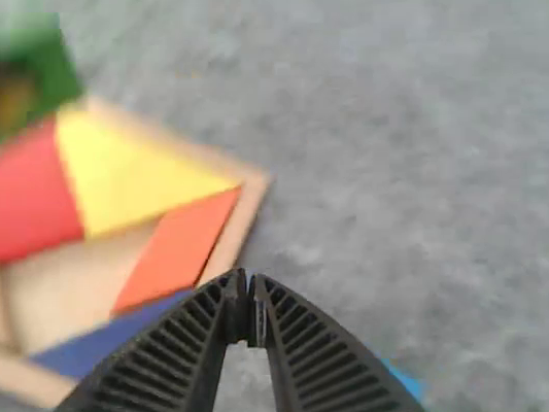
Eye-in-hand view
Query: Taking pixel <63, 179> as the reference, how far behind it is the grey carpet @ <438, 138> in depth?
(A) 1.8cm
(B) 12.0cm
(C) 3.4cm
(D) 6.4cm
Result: (D) 6.4cm
